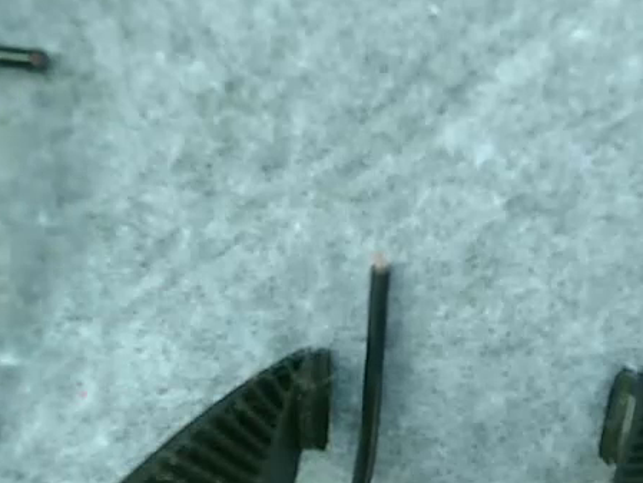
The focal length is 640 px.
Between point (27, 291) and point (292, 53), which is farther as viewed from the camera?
point (27, 291)

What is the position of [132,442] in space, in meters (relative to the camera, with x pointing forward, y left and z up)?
(0.126, 0.035, -0.038)

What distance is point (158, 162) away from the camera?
0.108 m

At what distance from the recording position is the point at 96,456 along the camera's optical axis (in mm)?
128

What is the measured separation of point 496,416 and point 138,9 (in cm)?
8.9

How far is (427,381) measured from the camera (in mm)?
113

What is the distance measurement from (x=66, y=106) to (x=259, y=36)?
34mm

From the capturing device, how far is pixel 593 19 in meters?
0.090

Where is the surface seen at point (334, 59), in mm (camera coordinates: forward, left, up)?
(98, -2, 28)

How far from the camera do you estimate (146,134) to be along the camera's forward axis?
0.351 ft

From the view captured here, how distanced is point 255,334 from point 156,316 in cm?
1.8

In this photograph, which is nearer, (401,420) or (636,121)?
(636,121)

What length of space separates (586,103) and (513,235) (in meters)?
0.023

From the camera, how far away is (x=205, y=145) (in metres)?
0.106

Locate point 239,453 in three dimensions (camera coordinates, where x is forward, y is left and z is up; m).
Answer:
(0.092, 0.011, -0.030)

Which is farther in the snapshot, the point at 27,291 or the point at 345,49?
the point at 27,291

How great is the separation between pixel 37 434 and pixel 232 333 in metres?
0.045

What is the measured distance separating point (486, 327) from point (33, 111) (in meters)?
0.082

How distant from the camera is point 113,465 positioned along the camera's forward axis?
0.420 feet

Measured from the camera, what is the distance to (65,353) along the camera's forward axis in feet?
0.400

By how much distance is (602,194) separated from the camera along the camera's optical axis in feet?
0.320
